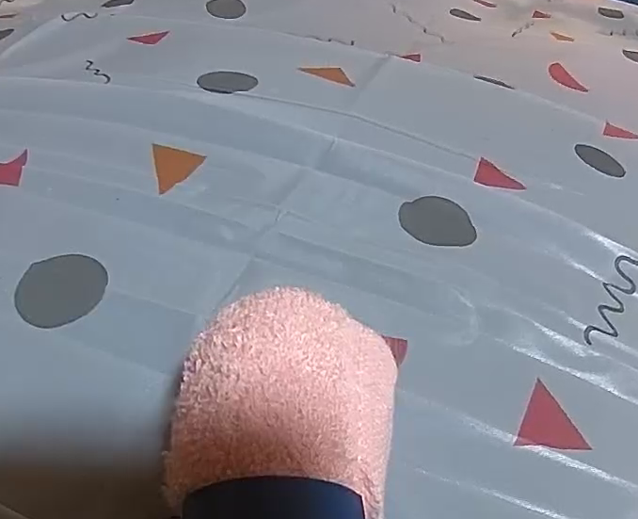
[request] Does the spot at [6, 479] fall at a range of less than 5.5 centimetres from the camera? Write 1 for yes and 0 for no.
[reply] 0
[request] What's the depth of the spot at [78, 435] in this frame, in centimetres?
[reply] roughly 13.2 centimetres
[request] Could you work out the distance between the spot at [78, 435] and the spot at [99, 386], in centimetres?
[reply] roughly 1.6 centimetres
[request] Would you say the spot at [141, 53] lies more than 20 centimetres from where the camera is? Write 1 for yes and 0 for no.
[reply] 1
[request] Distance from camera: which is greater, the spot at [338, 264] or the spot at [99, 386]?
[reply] the spot at [338, 264]
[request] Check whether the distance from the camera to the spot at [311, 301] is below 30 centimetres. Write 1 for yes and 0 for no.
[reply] 1
